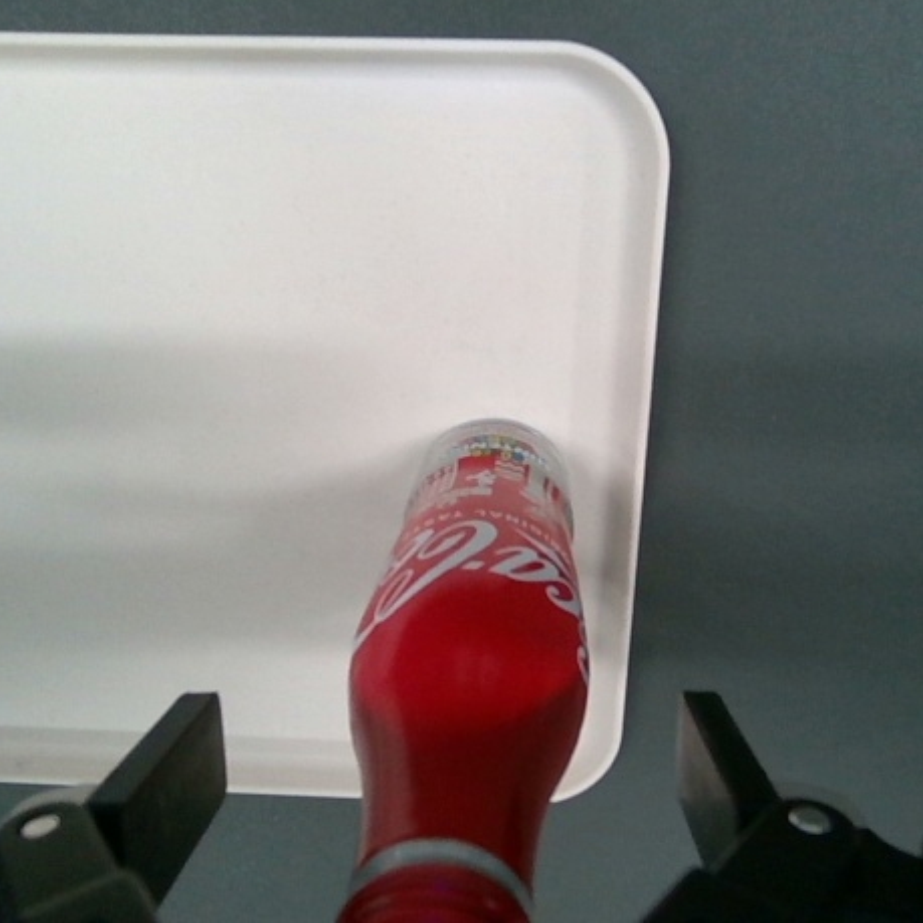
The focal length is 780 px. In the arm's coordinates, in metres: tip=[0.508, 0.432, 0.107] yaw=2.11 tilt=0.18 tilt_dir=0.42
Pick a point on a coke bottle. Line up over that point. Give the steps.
Coke bottle: pixel (473, 622)
Going straight down, the gripper lands at: (443, 707)
Gap right in the picture ~ 0.006 m
Gap up in the picture ~ 0.021 m
Picture right, in the arm's axes = (cos(yaw), sin(yaw)) = (cos(2.11), sin(2.11)) = (-0.513, 0.858)
Picture up, in the arm's axes = (-sin(yaw), cos(yaw)) = (-0.858, -0.513)
Move = gap right * picture right + gap up * picture up = 0.006 * (-0.513, 0.858) + 0.021 * (-0.858, -0.513) = (-0.021, -0.006) m
Goal = tip + move = (0.508, 0.432) + (-0.021, -0.006) = (0.487, 0.426) m
Length of the move = sqrt((-0.021)**2 + (-0.006)**2) = 0.022 m
Lined up already (within 0.02 m)? 0.022 >= 0.02, so no
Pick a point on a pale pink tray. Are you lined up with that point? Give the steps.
Pale pink tray: pixel (141, 360)
Going straight down, the gripper lands at: (443, 707)
Gap right in the picture ~ -0.111 m
Gap up in the picture ~ 0.047 m
Picture right, in the arm's axes = (cos(yaw), sin(yaw)) = (cos(2.11), sin(2.11)) = (-0.513, 0.858)
Picture up, in the arm's axes = (-sin(yaw), cos(yaw)) = (-0.858, -0.513)
Move = gap right * picture right + gap up * picture up = -0.111 * (-0.513, 0.858) + 0.047 * (-0.858, -0.513) = (0.017, -0.119) m
Goal = tip + move = (0.508, 0.432) + (0.017, -0.119) = (0.525, 0.313) m
Length of the move = sqrt(0.017**2 + (-0.119)**2) = 0.120 m
Lined up (within 0.02 m)? 0.120 >= 0.02, so no
